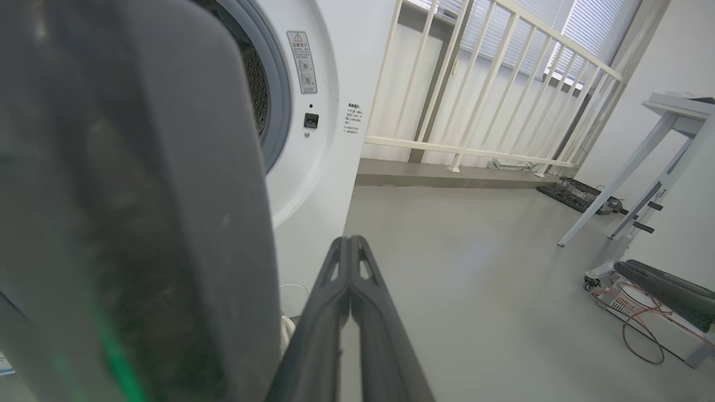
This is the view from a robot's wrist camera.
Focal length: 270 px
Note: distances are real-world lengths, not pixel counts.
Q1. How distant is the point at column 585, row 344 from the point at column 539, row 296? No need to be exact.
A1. approximately 0.2 m

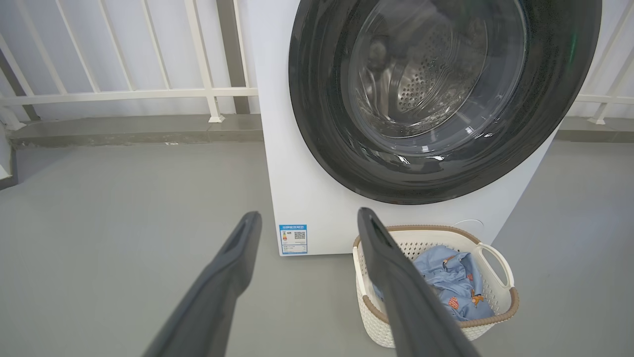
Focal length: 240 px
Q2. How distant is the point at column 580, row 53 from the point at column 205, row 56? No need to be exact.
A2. approximately 1.2 m

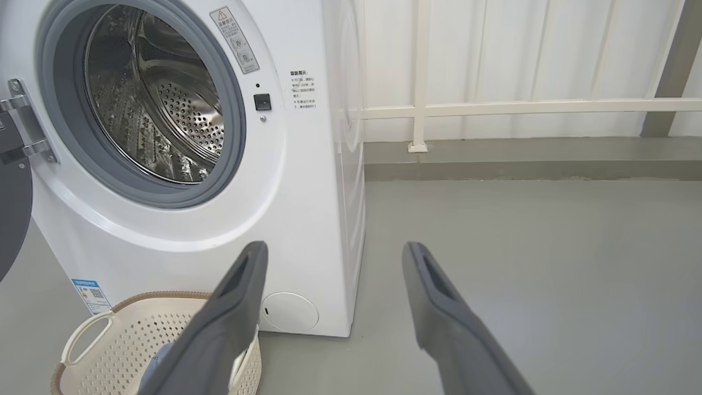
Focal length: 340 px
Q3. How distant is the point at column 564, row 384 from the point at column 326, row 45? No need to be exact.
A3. approximately 0.6 m

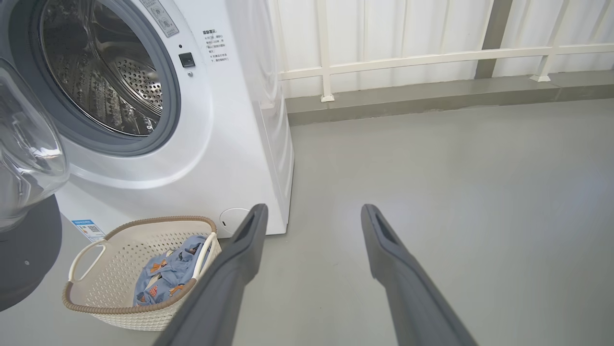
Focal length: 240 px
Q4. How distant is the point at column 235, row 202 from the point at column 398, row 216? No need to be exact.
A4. approximately 0.4 m

